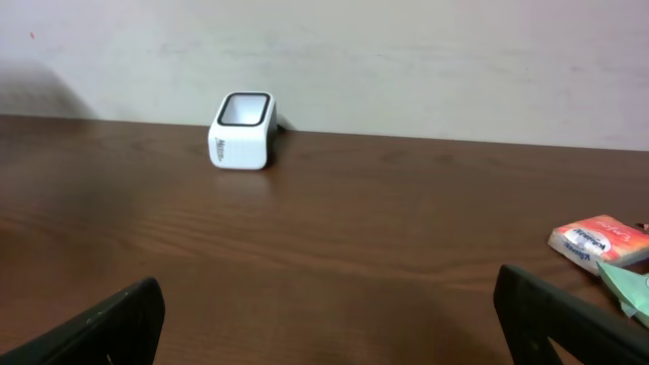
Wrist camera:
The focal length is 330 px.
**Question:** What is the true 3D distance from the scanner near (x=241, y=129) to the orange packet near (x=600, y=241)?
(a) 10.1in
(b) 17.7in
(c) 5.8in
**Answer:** (b)

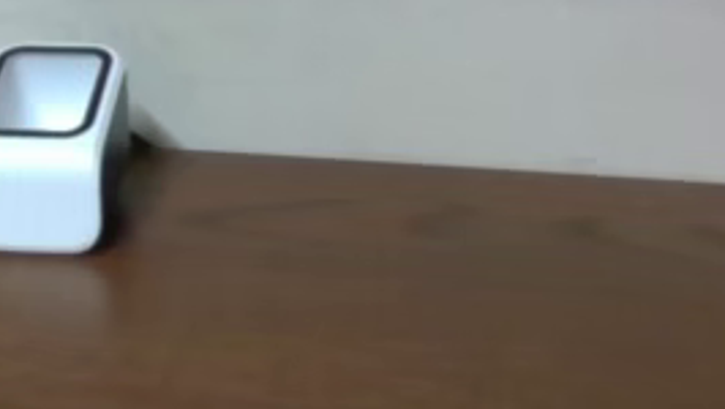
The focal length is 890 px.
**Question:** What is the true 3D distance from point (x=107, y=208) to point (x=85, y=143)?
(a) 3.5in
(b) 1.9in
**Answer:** (b)

